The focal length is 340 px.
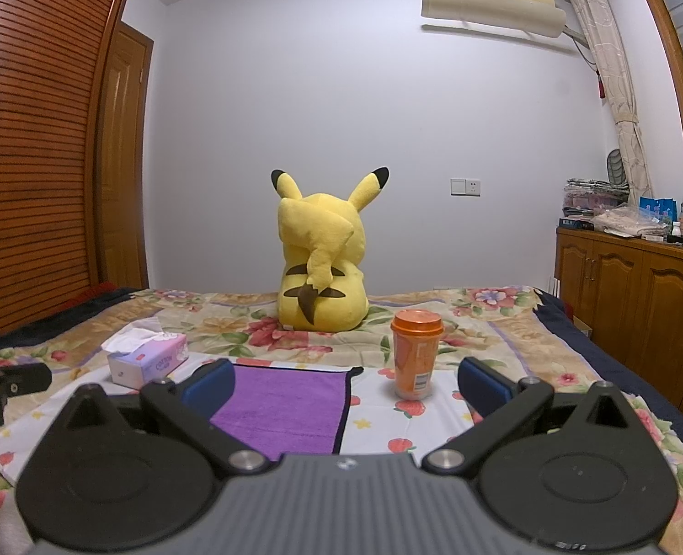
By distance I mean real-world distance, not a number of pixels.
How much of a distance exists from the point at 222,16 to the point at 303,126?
1.079 meters

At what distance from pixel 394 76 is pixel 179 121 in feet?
4.428

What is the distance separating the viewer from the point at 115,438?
0.053 metres

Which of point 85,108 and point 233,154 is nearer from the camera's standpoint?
point 85,108

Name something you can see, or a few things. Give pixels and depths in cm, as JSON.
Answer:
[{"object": "towel", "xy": [278, 407], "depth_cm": 48.8}, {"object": "wooden cabinet", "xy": [630, 301], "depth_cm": 102.2}]

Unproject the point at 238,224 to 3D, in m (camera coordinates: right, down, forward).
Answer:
(-0.608, -0.311, 1.916)

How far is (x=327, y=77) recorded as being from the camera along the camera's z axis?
1.697m

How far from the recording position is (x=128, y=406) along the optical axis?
0.248 ft

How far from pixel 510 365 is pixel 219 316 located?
82.6 cm

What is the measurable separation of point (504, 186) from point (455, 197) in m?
0.307

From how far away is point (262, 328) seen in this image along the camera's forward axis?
909 mm

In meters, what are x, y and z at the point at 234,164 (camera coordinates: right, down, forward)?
(-0.632, -0.663, 1.847)

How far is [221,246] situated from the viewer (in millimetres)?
1954

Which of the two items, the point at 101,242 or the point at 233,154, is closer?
the point at 101,242

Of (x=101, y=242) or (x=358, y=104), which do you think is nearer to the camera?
(x=101, y=242)

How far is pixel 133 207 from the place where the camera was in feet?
5.965

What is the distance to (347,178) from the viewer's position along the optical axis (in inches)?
71.10

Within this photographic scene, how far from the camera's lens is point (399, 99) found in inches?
66.44
